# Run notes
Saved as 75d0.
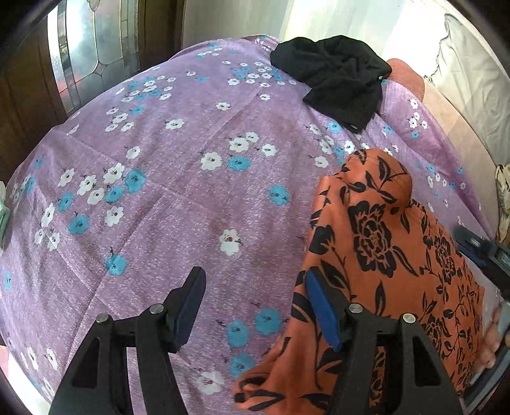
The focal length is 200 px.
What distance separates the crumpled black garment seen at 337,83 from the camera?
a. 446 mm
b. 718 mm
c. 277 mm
c
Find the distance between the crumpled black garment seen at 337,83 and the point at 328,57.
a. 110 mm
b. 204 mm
a
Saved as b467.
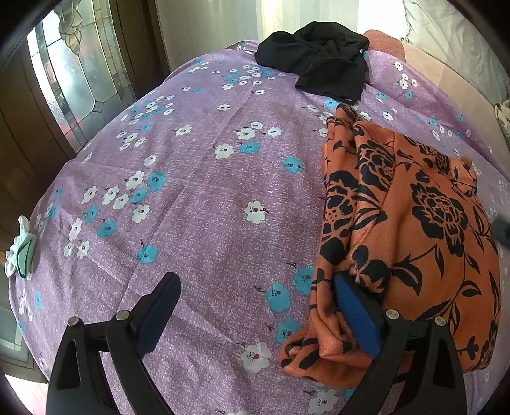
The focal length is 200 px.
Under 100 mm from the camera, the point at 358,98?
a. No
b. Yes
a
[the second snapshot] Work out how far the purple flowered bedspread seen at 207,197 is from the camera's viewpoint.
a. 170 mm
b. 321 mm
a
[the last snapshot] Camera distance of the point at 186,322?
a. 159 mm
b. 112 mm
b
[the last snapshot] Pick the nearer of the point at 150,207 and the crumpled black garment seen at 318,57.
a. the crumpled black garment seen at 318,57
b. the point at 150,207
b
